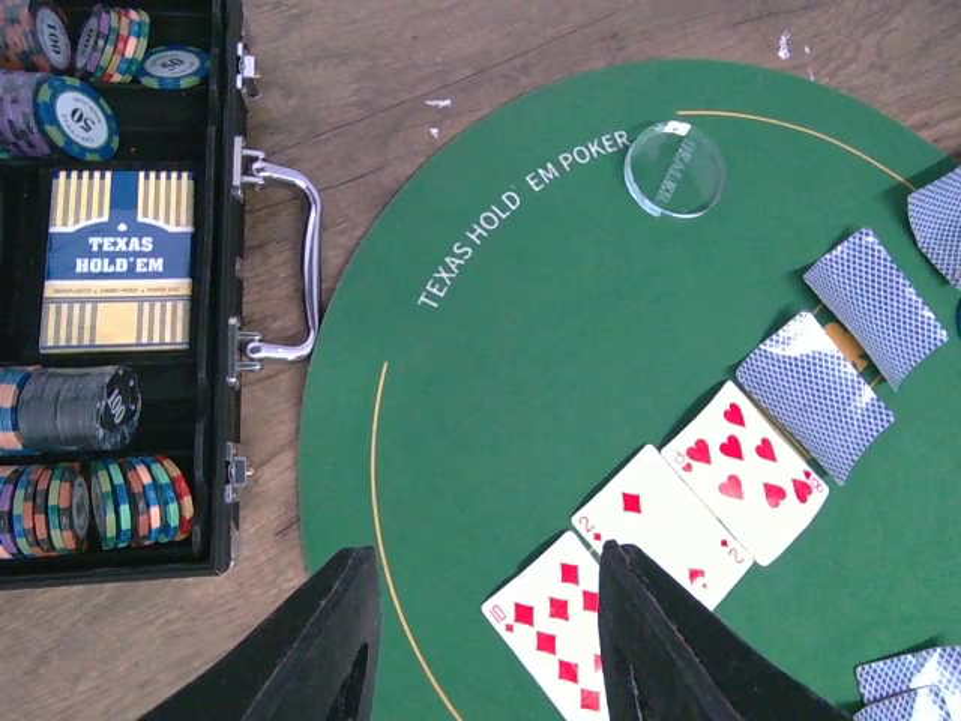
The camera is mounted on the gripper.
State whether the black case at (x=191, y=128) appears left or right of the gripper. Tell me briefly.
The lateral correction needed for the black case at (x=191, y=128) is to the left.

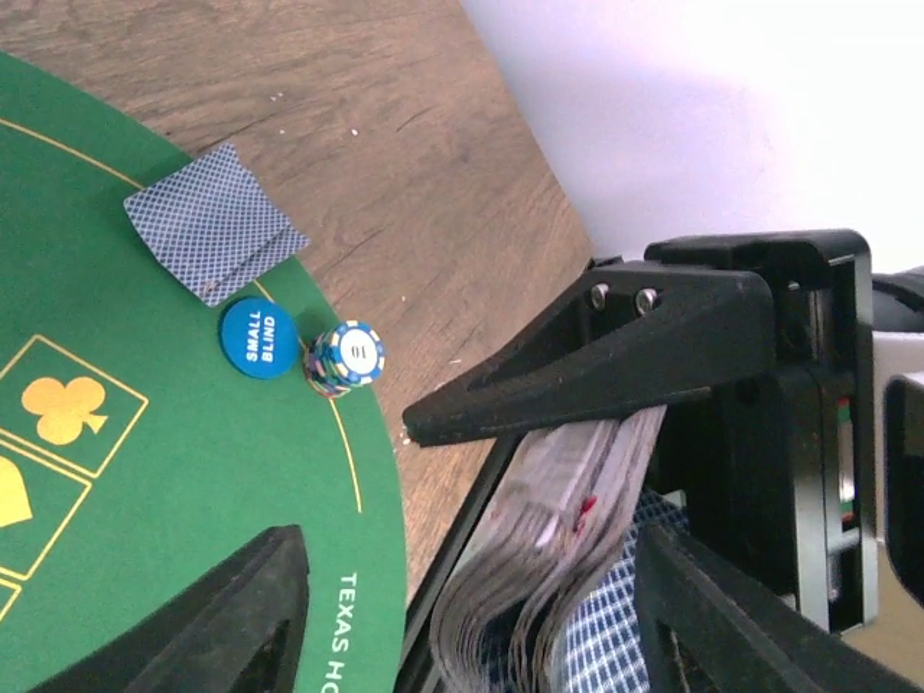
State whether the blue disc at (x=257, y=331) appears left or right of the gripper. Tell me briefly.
The lateral correction needed for the blue disc at (x=257, y=331) is to the left.

